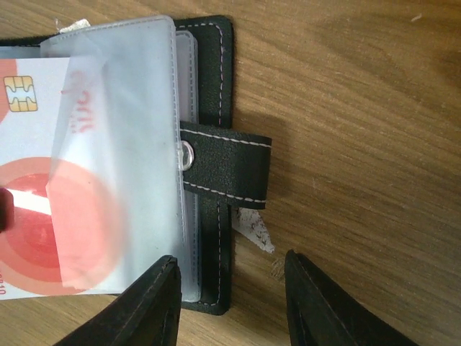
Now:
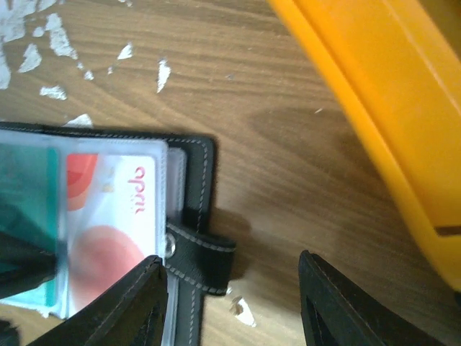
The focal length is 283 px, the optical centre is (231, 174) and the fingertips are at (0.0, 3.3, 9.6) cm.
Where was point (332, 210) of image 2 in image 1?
[419, 150]
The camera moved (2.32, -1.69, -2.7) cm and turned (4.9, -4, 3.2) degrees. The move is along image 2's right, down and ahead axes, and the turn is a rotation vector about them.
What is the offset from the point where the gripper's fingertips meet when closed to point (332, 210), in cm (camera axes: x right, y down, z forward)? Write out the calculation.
In image 1: (419, 150)
Lens distortion: small
With the camera's turn undone = (419, 150) rotated by (-4.9, 4, -3.2) degrees = (447, 162)
Parallax in x = 447 - 332 = 115 px
Pixels from centre = 447 - 231 = 216 px
Depth = (focal length * move right - pixels from centre * move ahead) / parallax = (283 * 2.32 - 216 * (-2.7)) / 115 = (656.56 - (-583.2)) / 115 = 1239.76 / 115 = 10.8 cm
Right of the camera = (x - centre x) * depth / focal length = (332 - 231) * 10.8 / 283 = 3.9 cm
Down from the camera = (y - centre y) * depth / focal length = (210 - 174) * 10.8 / 283 = 1.4 cm
Offset = (right, down, depth) - fingertips = (3.9, 1.4, 10.8) - (0.0, 3.3, 9.6) = (3.9, -1.9, 1.2) cm
Between the fingers? no
